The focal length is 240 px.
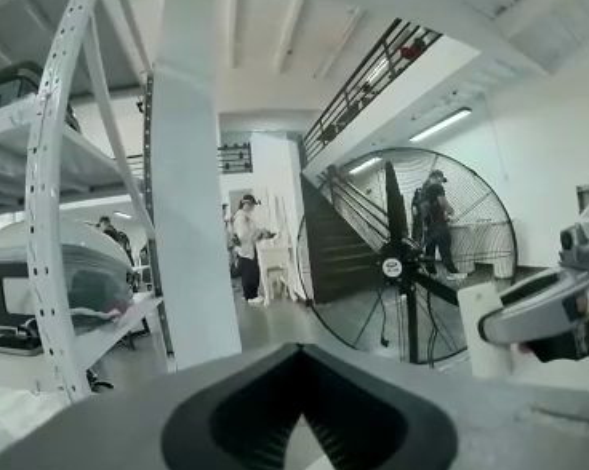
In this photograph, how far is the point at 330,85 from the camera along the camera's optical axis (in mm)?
5597

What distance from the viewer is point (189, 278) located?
27.92 inches

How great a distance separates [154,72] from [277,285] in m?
2.828

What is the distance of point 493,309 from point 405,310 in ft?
2.597

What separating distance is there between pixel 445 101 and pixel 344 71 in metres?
3.109

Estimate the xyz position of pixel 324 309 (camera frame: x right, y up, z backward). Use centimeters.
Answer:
(11.6, -29.5, -93.2)

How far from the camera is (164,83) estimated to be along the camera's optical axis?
685mm

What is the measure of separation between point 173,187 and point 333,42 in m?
5.794

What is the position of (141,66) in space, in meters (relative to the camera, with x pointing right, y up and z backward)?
(-0.560, 0.612, -0.680)

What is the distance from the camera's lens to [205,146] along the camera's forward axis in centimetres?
73.1

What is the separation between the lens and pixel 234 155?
6.100 metres

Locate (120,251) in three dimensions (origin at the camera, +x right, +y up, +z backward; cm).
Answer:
(-47.3, -4.9, -57.8)

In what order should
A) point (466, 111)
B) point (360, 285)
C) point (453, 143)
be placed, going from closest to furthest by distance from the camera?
point (360, 285)
point (466, 111)
point (453, 143)

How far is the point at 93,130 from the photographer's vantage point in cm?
361.7

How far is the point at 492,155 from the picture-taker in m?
2.658

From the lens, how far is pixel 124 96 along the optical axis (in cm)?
76.4

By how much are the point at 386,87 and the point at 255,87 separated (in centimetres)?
382.0

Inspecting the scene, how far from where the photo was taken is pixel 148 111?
29.70 inches

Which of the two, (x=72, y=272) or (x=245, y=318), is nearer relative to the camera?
(x=72, y=272)

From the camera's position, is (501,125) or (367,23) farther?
(367,23)

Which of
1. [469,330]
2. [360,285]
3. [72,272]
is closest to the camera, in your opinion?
[469,330]

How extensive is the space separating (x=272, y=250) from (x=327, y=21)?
4726 mm

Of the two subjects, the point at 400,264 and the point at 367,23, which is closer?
the point at 400,264
